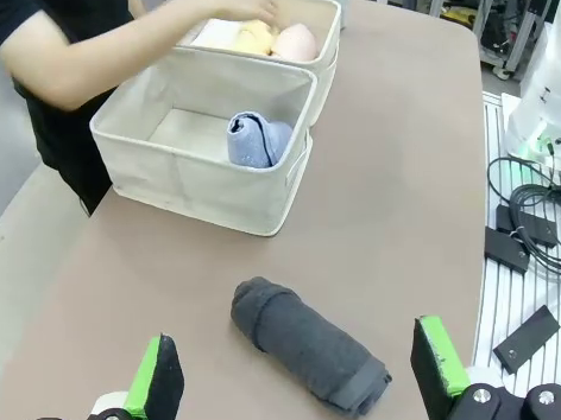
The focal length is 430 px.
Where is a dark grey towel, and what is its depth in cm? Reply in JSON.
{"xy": [338, 369], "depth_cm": 43.7}
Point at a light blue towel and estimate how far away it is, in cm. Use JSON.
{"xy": [258, 141], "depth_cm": 55.6}
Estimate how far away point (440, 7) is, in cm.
209.6
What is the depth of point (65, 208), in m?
1.734
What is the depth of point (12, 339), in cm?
138.3
